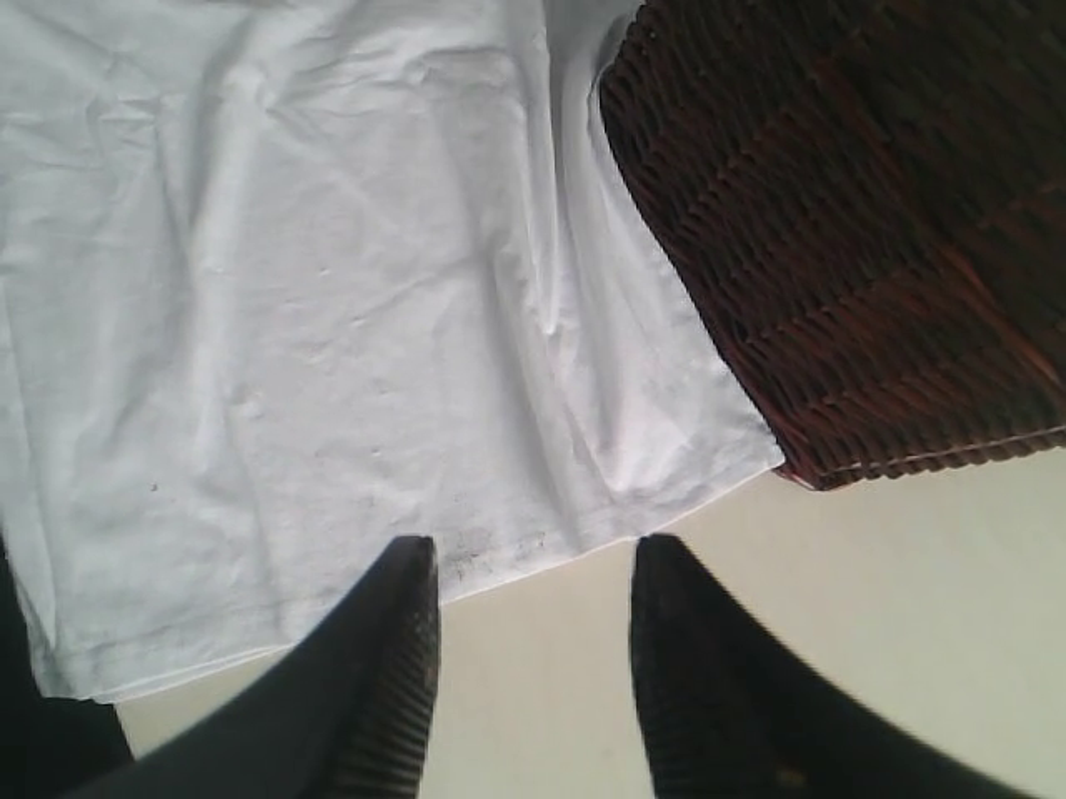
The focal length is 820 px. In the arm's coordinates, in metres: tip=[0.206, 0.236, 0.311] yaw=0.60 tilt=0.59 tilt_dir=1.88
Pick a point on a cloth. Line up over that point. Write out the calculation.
Cloth: at (342, 295)
Spot straight below the gripper: (400, 553)
Offset right in the picture ≈ -0.039 m
Offset up in the picture ≈ 0.137 m
Picture right, in the arm's axes = (cos(yaw), sin(yaw)) = (cos(0.60), sin(0.60)) = (0.825, 0.565)
Picture up, in the arm's axes = (-sin(yaw), cos(yaw)) = (-0.565, 0.825)
Move = offset right × picture right + offset up × picture up = -0.039 × (0.825, 0.565) + 0.137 × (-0.565, 0.825) = (-0.110, 0.091) m
Goal = tip + move = (0.206, 0.236) + (-0.110, 0.091) = (0.096, 0.327) m
Distance to move = √((-0.110)² + 0.091²) = 0.143 m
Lined up to begin with (within 0.02 m)? 0.143 ≥ 0.02, so no
